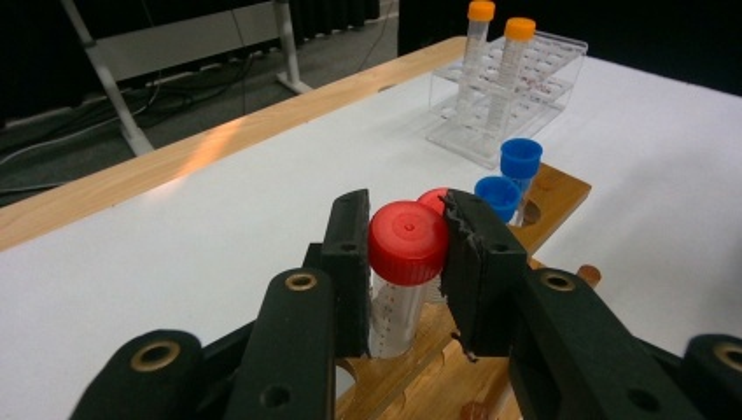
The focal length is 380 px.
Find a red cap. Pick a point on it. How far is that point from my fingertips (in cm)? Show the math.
Where the fingertips would meet: pixel (403, 235), depth ≈ 11.4 cm
Red cap: pixel (408, 231), depth ≈ 9.3 cm
Forward = object depth − fingertip depth = 9.3 − 11.4 = -2.1 cm
Right of the fingertips ≈ 0.0 cm
Down from the fingertips ≈ -0.2 cm
Straight-line distance = √(forward² + right² + down²) = √((-2.1)² + 0.0² + (-0.2)²) = 2.1 cm
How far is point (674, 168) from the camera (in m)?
0.344
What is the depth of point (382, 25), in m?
2.602
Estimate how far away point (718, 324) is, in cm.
23.0
